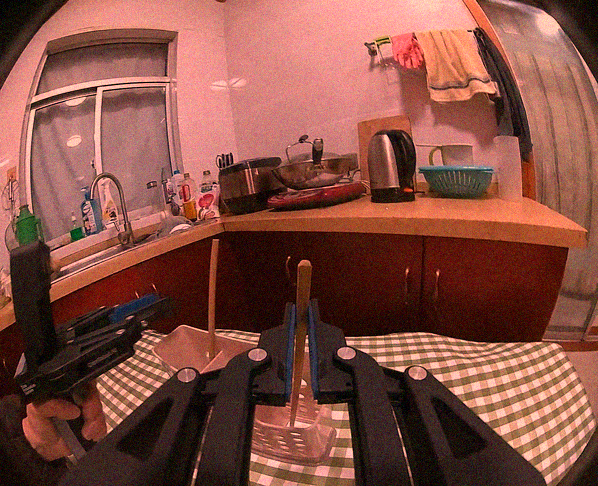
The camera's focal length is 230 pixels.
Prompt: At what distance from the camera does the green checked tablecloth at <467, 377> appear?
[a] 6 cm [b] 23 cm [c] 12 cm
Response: b

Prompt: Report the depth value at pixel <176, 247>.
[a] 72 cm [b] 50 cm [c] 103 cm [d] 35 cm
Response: a

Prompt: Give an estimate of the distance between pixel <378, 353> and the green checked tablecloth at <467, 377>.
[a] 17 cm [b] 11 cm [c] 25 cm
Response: a

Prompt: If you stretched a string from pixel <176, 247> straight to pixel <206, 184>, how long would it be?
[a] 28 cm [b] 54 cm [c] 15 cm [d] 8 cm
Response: b

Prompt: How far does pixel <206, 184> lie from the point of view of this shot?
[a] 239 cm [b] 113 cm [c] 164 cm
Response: b

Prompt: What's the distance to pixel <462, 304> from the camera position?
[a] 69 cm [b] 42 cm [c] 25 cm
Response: b

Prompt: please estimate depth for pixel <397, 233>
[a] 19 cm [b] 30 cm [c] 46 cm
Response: c

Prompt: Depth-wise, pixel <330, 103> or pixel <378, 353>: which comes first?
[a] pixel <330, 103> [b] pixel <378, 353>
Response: b

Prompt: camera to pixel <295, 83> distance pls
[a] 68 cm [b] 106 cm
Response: b

